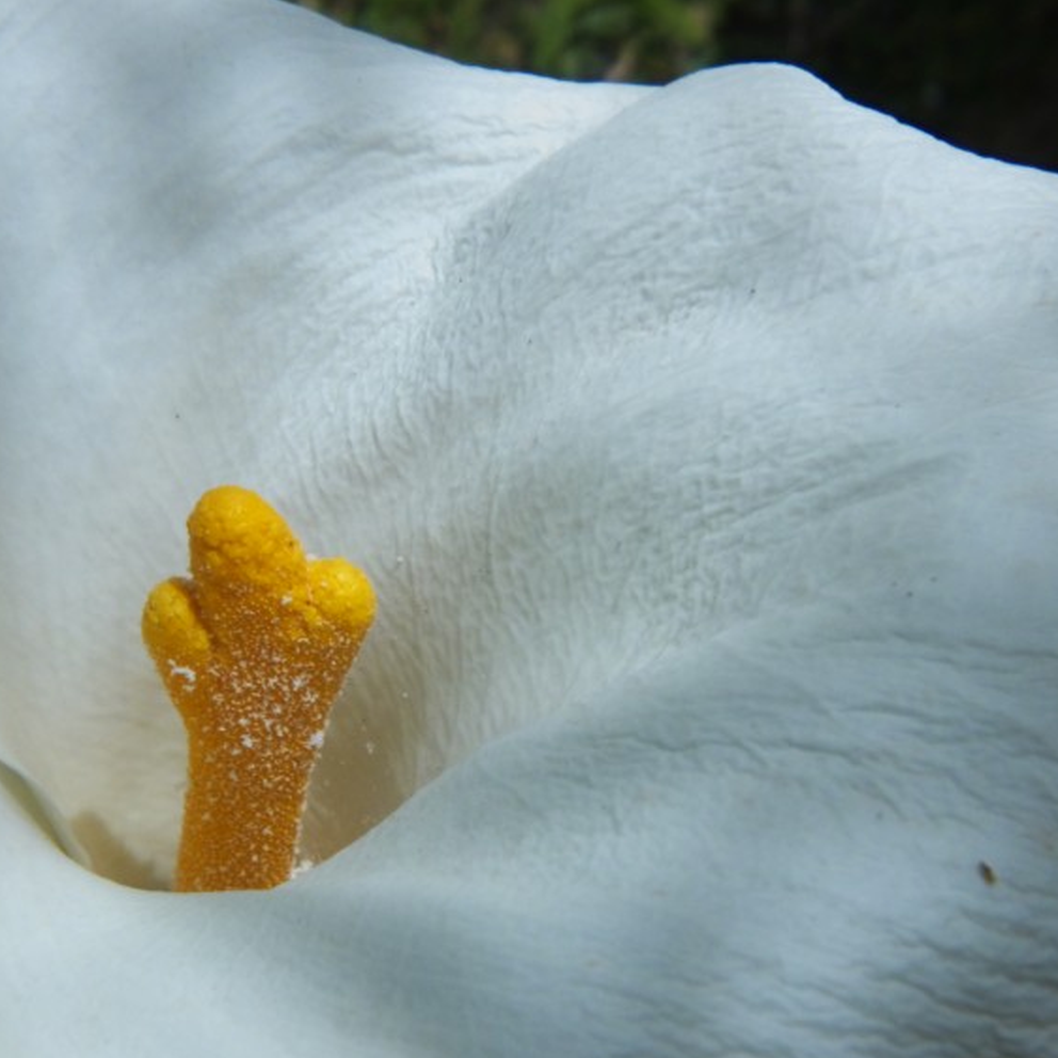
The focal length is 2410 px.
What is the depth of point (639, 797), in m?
0.156
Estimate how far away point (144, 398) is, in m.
0.209
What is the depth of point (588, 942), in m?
0.149
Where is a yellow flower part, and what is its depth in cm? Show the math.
Location: (253, 682)
Edge pixels: (238, 885), (262, 499)
Size in pixels = √((262 - 238)² + (885 - 499)²) = 387 px
True size ≈ 3.2 cm
Depth = focal length · true size / size in pixels = 2410 · 3.2 / 387 = 19.9 cm
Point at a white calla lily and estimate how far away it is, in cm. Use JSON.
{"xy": [582, 737], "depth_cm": 16.5}
